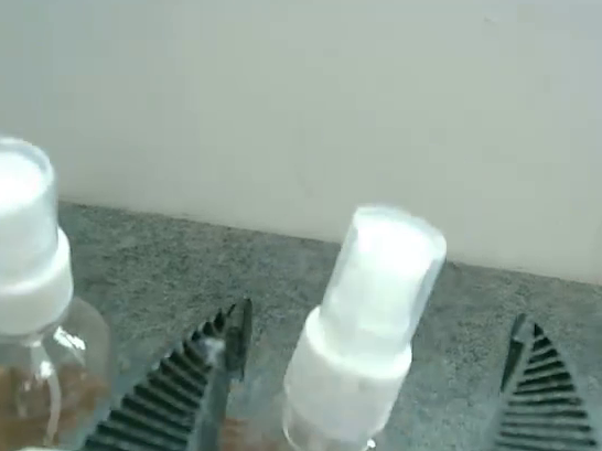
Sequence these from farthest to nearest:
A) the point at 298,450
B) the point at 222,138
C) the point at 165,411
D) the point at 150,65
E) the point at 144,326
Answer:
the point at 222,138 > the point at 150,65 > the point at 144,326 > the point at 298,450 > the point at 165,411

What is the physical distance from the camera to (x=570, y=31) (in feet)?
0.844

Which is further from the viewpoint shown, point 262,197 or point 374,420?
point 262,197

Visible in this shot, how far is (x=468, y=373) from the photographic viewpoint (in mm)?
261

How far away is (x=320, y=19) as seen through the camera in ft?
0.857

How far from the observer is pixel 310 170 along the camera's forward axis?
311 millimetres

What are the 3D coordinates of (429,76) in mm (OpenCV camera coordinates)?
(71, -83, 275)

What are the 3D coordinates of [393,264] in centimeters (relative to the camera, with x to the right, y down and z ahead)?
(1.6, 0.7, 8.7)

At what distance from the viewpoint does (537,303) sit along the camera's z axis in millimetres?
314

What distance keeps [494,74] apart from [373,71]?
66 mm

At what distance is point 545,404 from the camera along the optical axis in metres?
0.088

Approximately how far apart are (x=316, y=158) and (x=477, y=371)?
150 millimetres

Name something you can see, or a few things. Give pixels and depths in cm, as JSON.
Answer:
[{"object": "capped bottle", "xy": [371, 305], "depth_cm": 8.8}]

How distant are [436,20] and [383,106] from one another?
5.2 centimetres

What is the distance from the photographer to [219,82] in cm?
28.3

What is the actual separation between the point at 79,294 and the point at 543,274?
29.5cm

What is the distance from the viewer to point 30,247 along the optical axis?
97 mm

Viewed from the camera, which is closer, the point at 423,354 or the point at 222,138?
the point at 423,354
